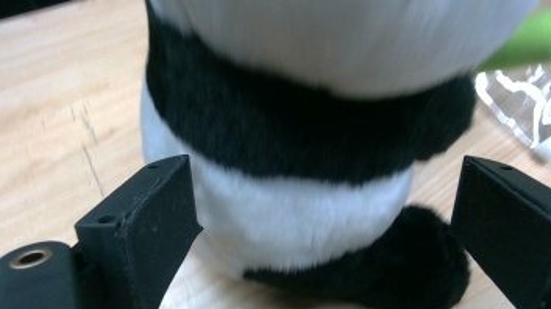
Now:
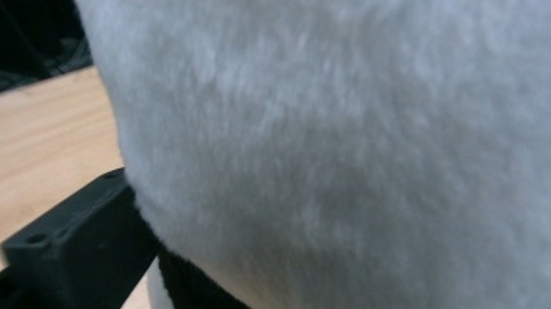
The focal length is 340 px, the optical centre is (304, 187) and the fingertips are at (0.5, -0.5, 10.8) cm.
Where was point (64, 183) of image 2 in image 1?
[68, 88]
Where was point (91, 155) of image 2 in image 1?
[93, 67]
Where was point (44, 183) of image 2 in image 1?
[49, 89]
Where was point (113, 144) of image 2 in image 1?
[115, 58]
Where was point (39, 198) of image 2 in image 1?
[45, 102]
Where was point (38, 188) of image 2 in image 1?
[43, 92]
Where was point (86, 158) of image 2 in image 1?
[89, 70]
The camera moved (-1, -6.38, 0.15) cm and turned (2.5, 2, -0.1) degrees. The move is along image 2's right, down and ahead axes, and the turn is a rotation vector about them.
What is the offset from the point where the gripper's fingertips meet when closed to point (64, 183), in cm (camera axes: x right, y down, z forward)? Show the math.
In image 1: (68, 88)
Lens distortion: small
Corrected for the turn = (68, 88) rotated by (-2.5, -2, 0.1) degrees = (53, 101)
Disparity in y = 101 - 183 = -82 px
Pixels from centre = 101 - 187 = -86 px
Depth = (focal length × move down - pixels from centre × move ahead) / disparity = (340 × (-6.38) - (-86) × 0.15) / (-82) = (-2169.2 - (-12.9)) / (-82) = -2156.3 / (-82) = 26.3 cm
Right of the camera ≈ -18.8 cm
Down from the camera ≈ -0.3 cm
From the fingertips = (right, down, depth) - fingertips = (-18.8, -0.3, 26.3) - (0.5, -0.5, 10.8) = (-19.3, 0.2, 15.5) cm
Would closing now pinch that exact spot? no
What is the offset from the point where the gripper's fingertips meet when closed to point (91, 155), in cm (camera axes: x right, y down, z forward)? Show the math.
In image 1: (93, 67)
Lens distortion: small
Corrected for the turn = (93, 67) rotated by (-2.5, -2, 0.1) degrees = (80, 81)
Disparity in y = 81 - 155 = -74 px
Pixels from centre = 81 - 187 = -106 px
Depth = (focal length × move down - pixels from centre × move ahead) / disparity = (340 × (-6.38) - (-106) × 0.15) / (-74) = (-2169.2 - (-15.9)) / (-74) = -2153.3 / (-74) = 29.1 cm
Right of the camera ≈ -18.4 cm
Down from the camera ≈ -2.8 cm
From the fingertips = (right, down, depth) - fingertips = (-18.4, -2.8, 29.1) - (0.5, -0.5, 10.8) = (-18.9, -2.3, 18.3) cm
Would closing now pinch that exact spot? no
